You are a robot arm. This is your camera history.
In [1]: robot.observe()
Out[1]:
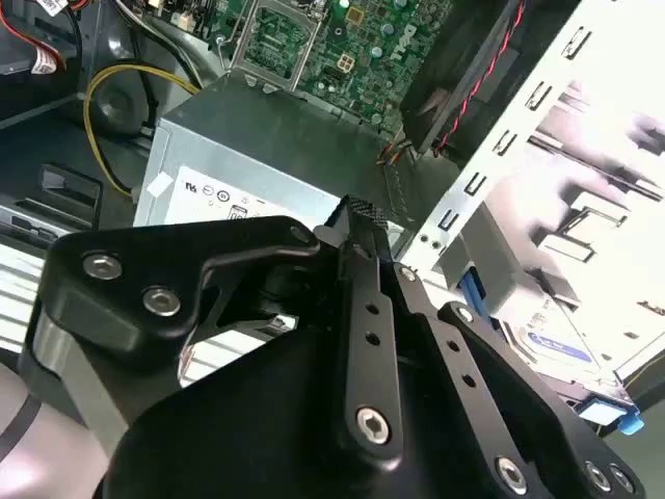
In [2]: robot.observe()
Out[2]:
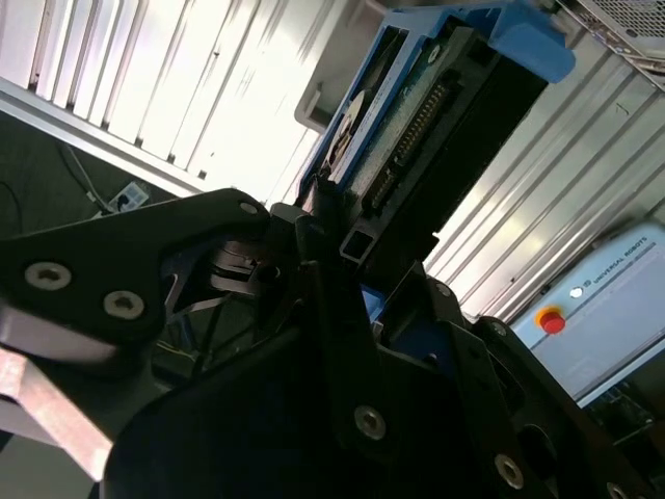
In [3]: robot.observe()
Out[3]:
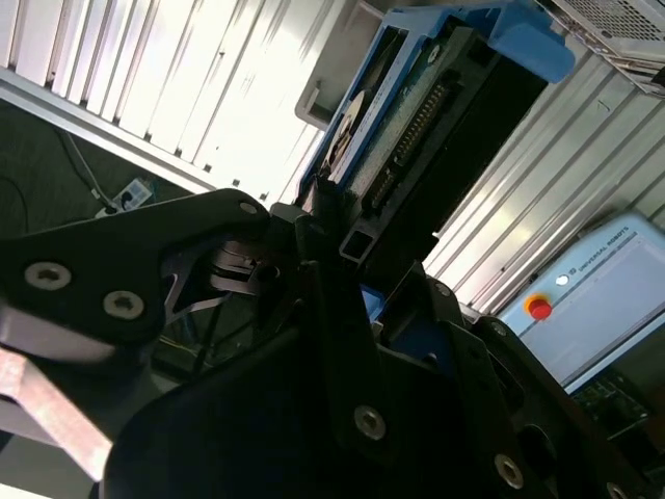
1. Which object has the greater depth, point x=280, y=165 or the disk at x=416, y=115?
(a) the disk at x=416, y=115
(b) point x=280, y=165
(b) point x=280, y=165
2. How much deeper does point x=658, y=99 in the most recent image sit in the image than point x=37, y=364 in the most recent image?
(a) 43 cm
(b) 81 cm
(a) 43 cm
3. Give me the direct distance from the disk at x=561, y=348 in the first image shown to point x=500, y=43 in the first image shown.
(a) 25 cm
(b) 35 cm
(a) 25 cm
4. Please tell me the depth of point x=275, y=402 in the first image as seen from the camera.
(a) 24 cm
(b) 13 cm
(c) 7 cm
(c) 7 cm
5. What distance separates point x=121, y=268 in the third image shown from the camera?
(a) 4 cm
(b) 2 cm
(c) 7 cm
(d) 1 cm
(c) 7 cm
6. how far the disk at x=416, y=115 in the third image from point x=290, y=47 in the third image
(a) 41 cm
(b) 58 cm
(a) 41 cm
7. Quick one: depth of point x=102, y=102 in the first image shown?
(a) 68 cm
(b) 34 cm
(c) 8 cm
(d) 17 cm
(b) 34 cm
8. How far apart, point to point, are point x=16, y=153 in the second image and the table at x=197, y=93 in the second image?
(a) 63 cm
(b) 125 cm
(b) 125 cm
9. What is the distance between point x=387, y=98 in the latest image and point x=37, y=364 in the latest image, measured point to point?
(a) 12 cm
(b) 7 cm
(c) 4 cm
(a) 12 cm
